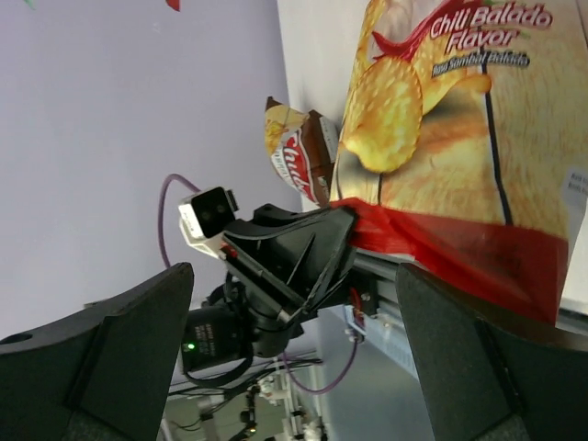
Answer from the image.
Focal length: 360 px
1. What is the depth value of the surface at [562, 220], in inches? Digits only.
5.4
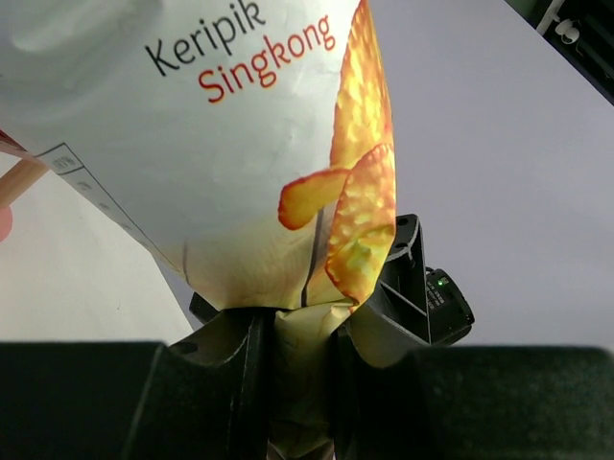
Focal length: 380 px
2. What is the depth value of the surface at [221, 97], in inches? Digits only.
2.8
